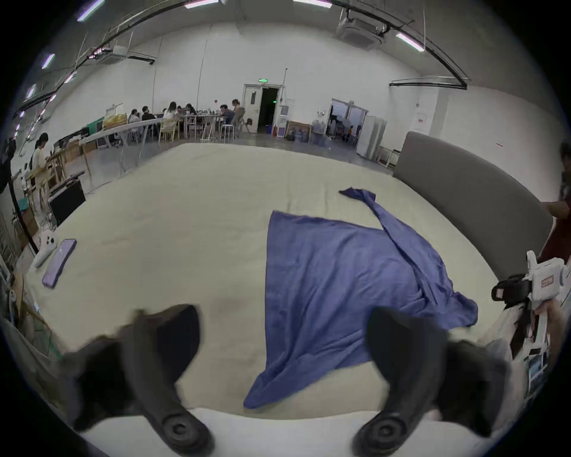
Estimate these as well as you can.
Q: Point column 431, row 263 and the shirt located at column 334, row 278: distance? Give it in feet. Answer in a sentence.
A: As the crow flies, point column 431, row 263 to the shirt located at column 334, row 278 is 1 foot.
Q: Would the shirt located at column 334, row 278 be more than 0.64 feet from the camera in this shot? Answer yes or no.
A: Yes
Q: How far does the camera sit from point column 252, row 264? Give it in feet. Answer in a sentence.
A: From the look of it, point column 252, row 264 is 1 foot from the camera.
